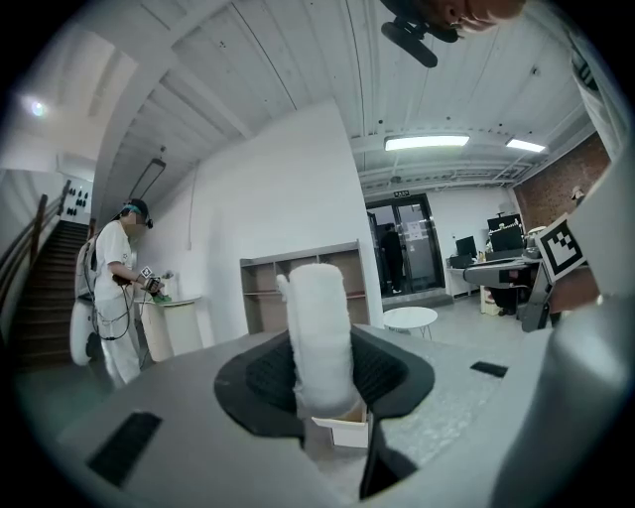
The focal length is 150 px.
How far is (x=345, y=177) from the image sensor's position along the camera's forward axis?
1057mm

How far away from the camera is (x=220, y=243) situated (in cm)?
133.4

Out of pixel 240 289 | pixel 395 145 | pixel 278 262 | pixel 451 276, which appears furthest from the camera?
pixel 451 276

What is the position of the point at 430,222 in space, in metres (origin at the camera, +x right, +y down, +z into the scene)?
(2.831, -0.762, 3.271)

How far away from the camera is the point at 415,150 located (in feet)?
6.645

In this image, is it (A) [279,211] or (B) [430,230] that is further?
(B) [430,230]

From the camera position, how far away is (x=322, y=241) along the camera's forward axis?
105.8 cm

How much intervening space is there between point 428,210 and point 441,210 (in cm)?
35.7

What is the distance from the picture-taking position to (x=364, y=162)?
2370 millimetres

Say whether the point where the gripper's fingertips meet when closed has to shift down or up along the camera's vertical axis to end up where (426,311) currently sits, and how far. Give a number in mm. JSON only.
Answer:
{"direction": "down", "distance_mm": 480}

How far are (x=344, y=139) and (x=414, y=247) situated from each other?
3.236 metres

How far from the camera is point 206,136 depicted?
4.371 feet

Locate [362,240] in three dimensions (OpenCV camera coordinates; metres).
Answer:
(0.296, -0.081, 0.985)

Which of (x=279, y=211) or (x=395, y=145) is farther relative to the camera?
(x=395, y=145)

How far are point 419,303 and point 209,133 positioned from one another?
15.568 feet

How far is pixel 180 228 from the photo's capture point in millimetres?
1609

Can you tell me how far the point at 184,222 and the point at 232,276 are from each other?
4.039 feet

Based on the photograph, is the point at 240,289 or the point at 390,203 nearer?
the point at 240,289

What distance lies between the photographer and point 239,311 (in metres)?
1.205

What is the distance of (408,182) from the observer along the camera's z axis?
10.399 feet

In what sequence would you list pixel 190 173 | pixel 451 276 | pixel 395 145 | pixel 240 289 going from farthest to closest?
pixel 451 276, pixel 190 173, pixel 395 145, pixel 240 289

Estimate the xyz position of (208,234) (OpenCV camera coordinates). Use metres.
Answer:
(-1.183, -0.194, 1.402)

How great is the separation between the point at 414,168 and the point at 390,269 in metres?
2.323

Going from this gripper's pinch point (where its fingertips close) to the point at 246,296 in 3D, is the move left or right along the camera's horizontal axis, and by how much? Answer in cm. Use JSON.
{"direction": "left", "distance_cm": 56.9}

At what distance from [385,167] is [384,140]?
1269 millimetres

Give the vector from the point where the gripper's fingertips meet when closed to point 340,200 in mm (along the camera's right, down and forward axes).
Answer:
(152, -430, 941)

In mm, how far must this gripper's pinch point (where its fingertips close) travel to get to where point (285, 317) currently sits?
1112
